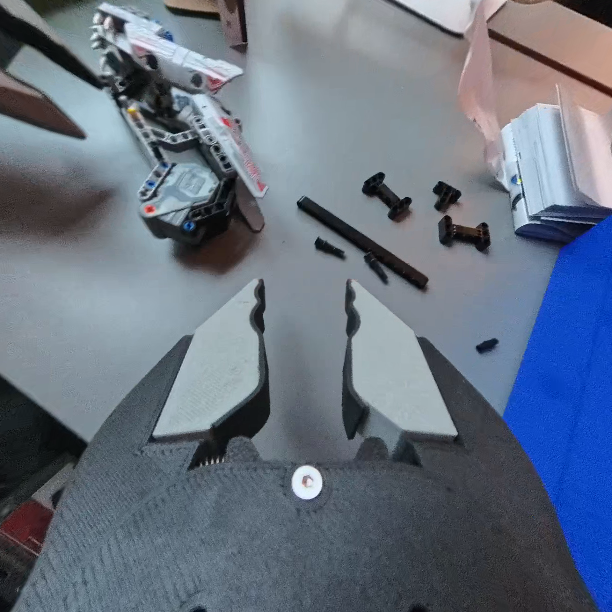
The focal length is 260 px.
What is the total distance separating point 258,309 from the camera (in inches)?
4.24

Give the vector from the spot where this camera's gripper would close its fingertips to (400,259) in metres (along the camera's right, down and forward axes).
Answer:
(0.073, -0.022, 0.045)

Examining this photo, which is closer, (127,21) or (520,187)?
(127,21)

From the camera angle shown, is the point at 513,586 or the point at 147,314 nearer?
the point at 513,586

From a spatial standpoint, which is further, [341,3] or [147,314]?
[341,3]

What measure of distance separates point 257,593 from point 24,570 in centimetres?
22.2

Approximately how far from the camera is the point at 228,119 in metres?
0.178

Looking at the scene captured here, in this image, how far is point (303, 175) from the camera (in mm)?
222

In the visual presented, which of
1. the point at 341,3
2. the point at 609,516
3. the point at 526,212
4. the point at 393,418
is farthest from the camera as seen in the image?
the point at 341,3

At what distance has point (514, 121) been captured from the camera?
25.6 centimetres

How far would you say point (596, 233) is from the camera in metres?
0.191

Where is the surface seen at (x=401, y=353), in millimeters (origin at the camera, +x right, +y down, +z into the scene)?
(32, 16, 86)

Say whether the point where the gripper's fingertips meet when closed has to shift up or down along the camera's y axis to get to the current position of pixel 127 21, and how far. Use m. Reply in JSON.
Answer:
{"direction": "up", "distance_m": 0.180}

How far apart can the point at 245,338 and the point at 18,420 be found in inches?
8.18

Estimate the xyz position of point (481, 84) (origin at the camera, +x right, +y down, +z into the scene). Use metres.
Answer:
(0.138, -0.174, 0.201)

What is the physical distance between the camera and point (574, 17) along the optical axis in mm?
375

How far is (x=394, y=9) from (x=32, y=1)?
401 millimetres

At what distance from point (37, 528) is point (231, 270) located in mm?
196

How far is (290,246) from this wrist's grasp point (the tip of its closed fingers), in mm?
55

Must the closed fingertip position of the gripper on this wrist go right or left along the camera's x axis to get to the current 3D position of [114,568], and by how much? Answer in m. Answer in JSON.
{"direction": "left", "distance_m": 0.029}

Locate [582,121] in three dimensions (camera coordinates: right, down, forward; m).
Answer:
(0.243, -0.162, 0.226)

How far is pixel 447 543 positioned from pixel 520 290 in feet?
0.745

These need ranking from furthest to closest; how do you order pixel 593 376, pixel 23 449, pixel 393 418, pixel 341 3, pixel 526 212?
pixel 341 3
pixel 526 212
pixel 23 449
pixel 593 376
pixel 393 418

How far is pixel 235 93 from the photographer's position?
0.247 metres

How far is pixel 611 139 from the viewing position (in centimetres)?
22.7

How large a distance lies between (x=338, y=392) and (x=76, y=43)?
15.64 inches

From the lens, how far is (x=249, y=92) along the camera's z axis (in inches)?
9.82
